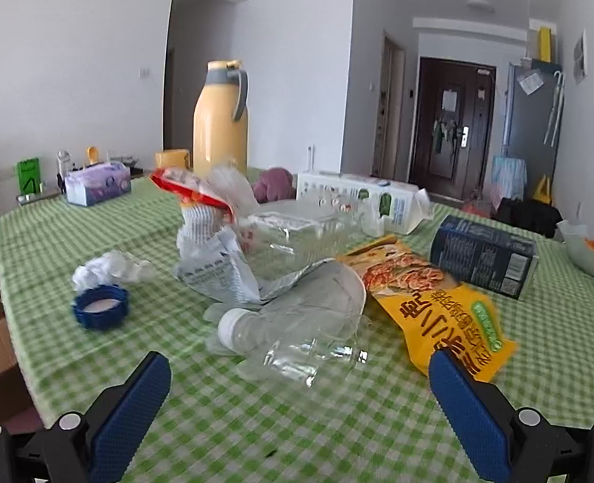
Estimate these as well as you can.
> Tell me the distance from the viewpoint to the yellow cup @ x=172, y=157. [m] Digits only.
0.786
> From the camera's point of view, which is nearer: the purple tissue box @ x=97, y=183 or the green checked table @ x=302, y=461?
green checked table
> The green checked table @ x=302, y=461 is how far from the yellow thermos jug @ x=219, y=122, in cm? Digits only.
71.7
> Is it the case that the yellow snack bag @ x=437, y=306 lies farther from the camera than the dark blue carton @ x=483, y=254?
No.
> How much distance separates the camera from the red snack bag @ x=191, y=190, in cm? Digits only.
34.2
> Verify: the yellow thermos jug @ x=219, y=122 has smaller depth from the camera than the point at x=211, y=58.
Yes.
